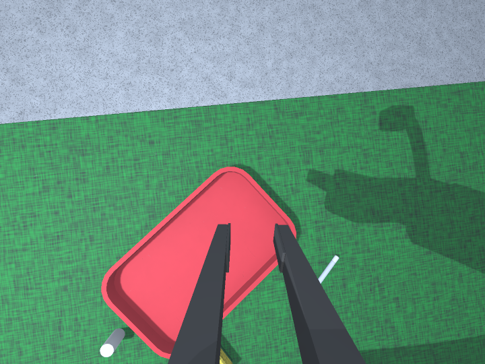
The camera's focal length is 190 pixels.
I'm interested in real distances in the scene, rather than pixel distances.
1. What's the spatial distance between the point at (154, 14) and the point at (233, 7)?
42.0 cm
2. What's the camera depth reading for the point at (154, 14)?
101.2 cm
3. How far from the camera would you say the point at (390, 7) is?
112.0 cm
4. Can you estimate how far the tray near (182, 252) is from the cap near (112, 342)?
15.7 cm
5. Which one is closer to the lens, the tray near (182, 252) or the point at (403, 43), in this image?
the tray near (182, 252)
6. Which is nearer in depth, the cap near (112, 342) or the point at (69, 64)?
the cap near (112, 342)
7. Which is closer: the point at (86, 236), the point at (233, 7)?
the point at (86, 236)
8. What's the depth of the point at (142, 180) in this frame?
32.2 cm
